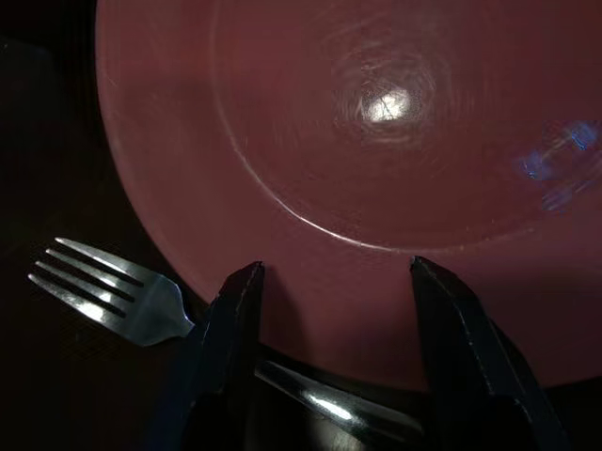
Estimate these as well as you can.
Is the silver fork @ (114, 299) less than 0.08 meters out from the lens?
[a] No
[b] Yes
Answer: [a] No
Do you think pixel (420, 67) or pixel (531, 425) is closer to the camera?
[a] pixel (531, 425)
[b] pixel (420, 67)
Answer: [a] pixel (531, 425)
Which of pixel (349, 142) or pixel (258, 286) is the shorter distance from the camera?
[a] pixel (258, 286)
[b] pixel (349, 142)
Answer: [a] pixel (258, 286)
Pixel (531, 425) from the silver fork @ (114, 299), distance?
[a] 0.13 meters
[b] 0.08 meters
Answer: [a] 0.13 meters
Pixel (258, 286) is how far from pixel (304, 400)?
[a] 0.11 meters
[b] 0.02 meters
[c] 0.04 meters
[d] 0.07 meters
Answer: [c] 0.04 meters
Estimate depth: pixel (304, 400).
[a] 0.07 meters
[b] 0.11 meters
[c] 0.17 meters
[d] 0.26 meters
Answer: [b] 0.11 meters
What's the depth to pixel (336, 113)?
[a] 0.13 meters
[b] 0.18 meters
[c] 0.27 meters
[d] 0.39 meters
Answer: [a] 0.13 meters
